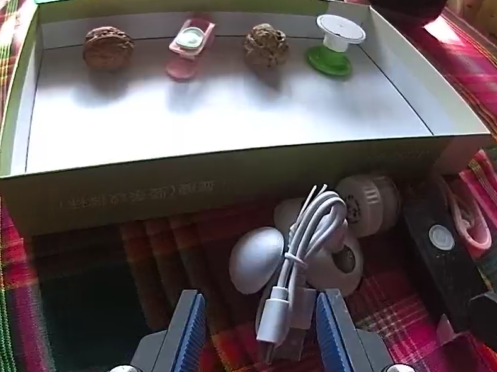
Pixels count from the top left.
Input: Would a 2.8cm gap between the fingers be wide enough for the white round gadget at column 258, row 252?
Output: yes
Input: Direction check: does moving the shallow box at column 132, row 145 to the white round gadget mean going left or right in the image?
Output: right
Input: Up or down: where is the shallow box at column 132, row 145 in the image relative to the white round gadget?
Output: up
